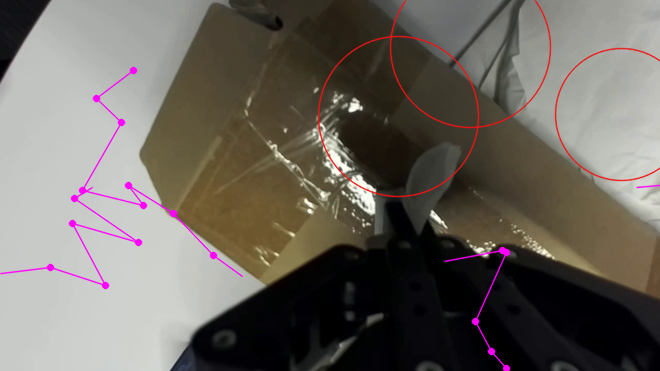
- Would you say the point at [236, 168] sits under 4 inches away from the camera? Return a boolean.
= False
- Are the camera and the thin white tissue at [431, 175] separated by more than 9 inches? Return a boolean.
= False
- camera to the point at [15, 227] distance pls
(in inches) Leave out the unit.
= 11.6
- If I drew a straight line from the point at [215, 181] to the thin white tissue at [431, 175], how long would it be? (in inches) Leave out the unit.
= 3.8
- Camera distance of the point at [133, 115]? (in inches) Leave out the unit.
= 9.0
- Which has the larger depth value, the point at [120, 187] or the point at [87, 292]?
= point at [87, 292]
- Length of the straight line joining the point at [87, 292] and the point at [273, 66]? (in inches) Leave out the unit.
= 10.6
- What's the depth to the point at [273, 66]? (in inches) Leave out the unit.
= 6.3
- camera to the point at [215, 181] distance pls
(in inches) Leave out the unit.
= 7.0
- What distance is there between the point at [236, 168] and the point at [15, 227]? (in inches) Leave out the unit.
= 9.5
